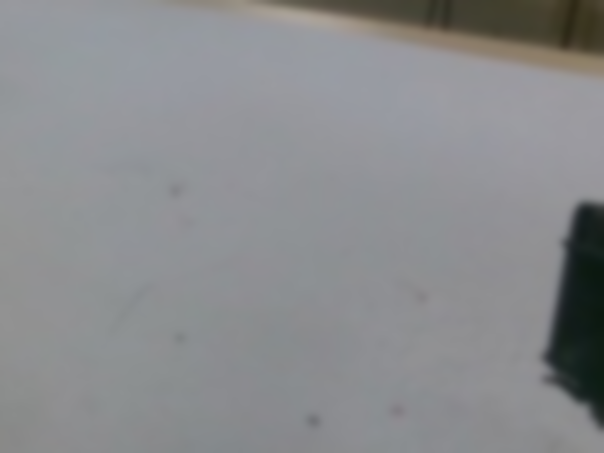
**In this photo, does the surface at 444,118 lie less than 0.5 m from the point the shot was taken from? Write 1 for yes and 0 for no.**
1

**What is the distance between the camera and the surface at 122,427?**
roughly 0.183 m

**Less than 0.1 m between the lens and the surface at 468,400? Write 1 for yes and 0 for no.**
0

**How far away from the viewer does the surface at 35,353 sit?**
roughly 0.202 m

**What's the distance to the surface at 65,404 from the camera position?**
roughly 0.187 m

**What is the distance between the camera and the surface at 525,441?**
roughly 0.196 m

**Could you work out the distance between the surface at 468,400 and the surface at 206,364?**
roughly 0.070 m

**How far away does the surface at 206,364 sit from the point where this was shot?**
roughly 0.207 m

